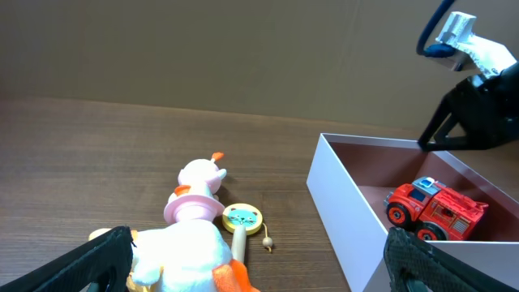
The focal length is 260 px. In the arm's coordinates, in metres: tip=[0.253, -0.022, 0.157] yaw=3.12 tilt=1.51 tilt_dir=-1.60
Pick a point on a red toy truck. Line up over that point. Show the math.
Red toy truck: at (430, 209)
Spot straight below the gripper: below the picture
Gap right in the picture: about 0.235 m
Gap up in the picture: about 0.179 m
Picture right, in the arm's axes = (cos(yaw), sin(yaw)) = (cos(3.12), sin(3.12)) = (-1.000, 0.022)
Picture up, in the arm's axes = (-sin(yaw), cos(yaw)) = (-0.022, -1.000)
Move = gap right * picture right + gap up * picture up = 0.235 * (-1.000, 0.022) + 0.179 * (-0.022, -1.000) = (-0.239, -0.174) m
Target = tip + move = (0.253, -0.022) + (-0.239, -0.174) = (0.014, -0.196) m
Length of the move = sqrt((-0.239)^2 + (-0.174)^2) = 0.296 m
Already lined up (within 0.02 m)? 0.296 >= 0.02, so no
